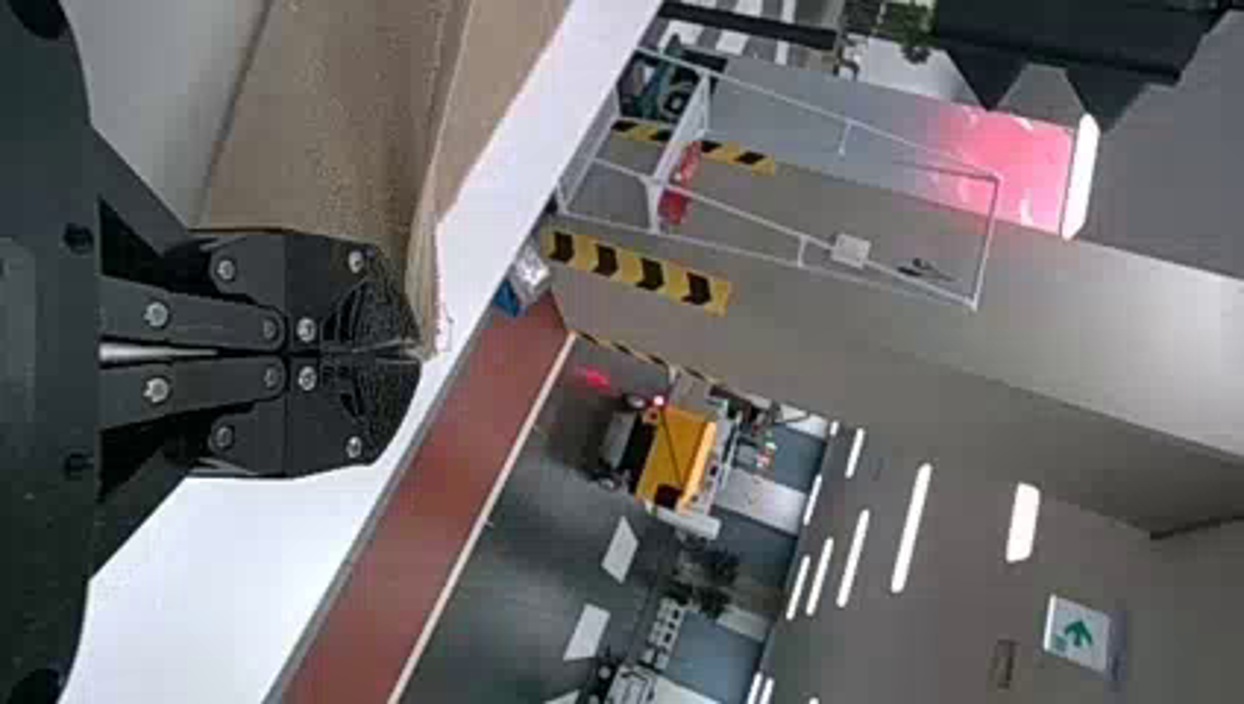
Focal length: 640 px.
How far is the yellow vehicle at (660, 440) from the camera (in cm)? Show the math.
Physical size: about 70.1 cm
Edges: (640, 496), (673, 408)
Apparent size = sqrt((673 - 640)^2 + (496 - 408)^2) = 94 px
Depth = focal length * physical size / apparent size = 640 * 70.1 / 94 = 477.3 cm
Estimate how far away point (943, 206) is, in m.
2.419
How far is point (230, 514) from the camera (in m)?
0.385
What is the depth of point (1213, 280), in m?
2.169
